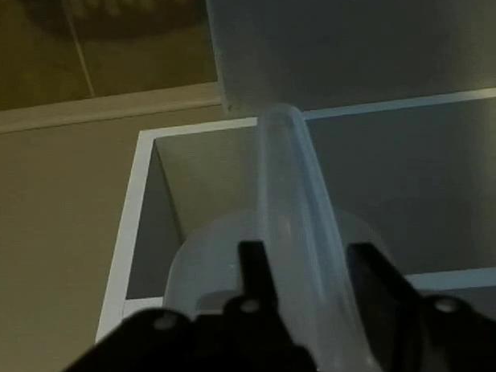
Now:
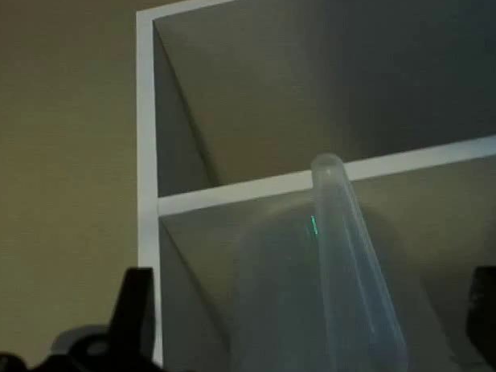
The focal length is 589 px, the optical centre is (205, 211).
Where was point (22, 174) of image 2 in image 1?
[15, 299]
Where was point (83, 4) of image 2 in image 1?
[107, 148]
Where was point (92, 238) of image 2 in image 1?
hidden
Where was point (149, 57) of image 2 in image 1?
[144, 170]
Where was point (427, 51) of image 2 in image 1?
[426, 200]
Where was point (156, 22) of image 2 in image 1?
[157, 140]
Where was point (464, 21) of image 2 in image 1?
[462, 173]
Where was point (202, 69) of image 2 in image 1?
[199, 194]
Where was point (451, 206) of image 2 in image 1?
hidden
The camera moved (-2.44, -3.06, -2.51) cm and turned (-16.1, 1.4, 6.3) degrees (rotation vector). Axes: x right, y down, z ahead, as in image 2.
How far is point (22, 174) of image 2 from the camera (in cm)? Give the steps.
Same point in image 1: (15, 299)
Lens distortion: small
Without the rotation = (15, 299) rotated by (16.1, -1.4, -6.3) degrees = (2, 154)
Parallax in x = 2 - 22 = -20 px
Pixels from centre = 2 - 205 = -203 px
Depth = (focal length × move right - pixels from centre × move ahead) / parallax = (589 × (-2.44) - (-203) × (-2.51)) / (-20) = (-1437.16 - 509.53) / (-20) = -1946.69 / (-20) = 97.3 cm
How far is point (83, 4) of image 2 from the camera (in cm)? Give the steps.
Same point in image 1: (107, 148)
Lens distortion: small
Without the rotation = (107, 148) rotated by (16.1, -1.4, -6.3) degrees = (68, -16)
Parallax in y = -16 - 4 = -20 px
Pixels from centre = -16 - 211 = -227 px
Depth = (focal length × move down - pixels from centre × move ahead) / parallax = (589 × (-3.06) - (-227) × (-2.51)) / (-20) = (-1802.34 - 569.77) / (-20) = -2372.11 / (-20) = 118.6 cm
